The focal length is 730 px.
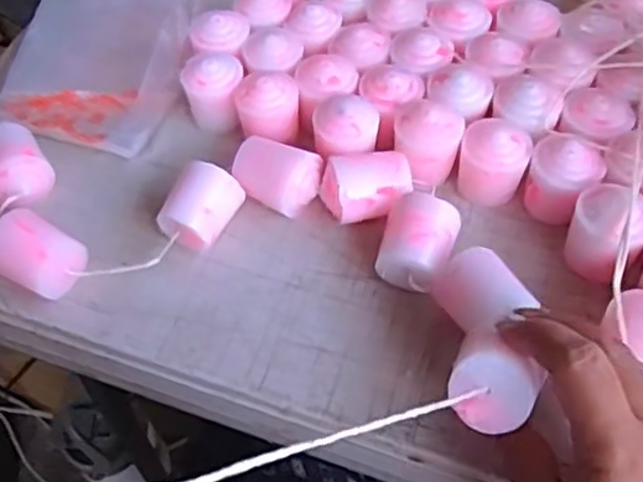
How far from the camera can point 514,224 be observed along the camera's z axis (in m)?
0.416

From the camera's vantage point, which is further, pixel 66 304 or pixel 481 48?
pixel 481 48

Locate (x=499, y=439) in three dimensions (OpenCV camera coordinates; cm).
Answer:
(8.2, 9.1, 34.4)

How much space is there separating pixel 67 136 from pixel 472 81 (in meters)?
0.249

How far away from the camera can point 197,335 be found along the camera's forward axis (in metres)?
0.380

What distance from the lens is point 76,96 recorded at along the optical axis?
45.6 centimetres

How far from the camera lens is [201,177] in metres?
0.395

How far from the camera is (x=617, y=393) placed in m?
0.319

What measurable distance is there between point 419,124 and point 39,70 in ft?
0.847

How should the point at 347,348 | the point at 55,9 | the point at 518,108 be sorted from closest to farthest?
the point at 347,348 < the point at 518,108 < the point at 55,9

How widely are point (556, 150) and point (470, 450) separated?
16.3 centimetres

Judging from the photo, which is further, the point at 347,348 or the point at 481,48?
the point at 481,48

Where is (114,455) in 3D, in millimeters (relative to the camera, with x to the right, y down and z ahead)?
(-224, 232, 783)

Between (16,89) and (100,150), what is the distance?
0.260 feet

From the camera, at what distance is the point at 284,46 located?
445 millimetres

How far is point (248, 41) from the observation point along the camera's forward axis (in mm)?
450

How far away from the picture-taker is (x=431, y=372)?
36.6cm

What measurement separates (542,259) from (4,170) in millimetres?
304

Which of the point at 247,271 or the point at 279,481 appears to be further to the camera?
the point at 279,481

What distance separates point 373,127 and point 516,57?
0.098 m

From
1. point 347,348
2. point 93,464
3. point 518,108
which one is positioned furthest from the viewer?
point 93,464

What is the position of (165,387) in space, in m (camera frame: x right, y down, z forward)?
(-0.083, 0.077, 0.383)

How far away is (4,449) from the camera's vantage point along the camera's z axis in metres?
1.038
